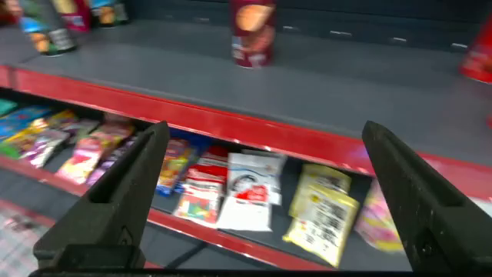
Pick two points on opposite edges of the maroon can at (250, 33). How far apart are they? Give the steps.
True size ≈ 6.5 cm
Endpoints: (233, 33), (274, 33)
Size in pixels = 274 - 233 = 41 px
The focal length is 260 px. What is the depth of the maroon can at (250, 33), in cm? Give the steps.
Depth = focal length · true size / size in pixels = 260 · 6.5 / 41 = 41.2 cm
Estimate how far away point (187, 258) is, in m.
1.002
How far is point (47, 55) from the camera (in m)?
0.481
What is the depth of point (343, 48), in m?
0.488
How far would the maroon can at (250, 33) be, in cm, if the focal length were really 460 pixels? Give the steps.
Depth = focal length · true size / size in pixels = 460 · 6.5 / 41 = 72.9 cm
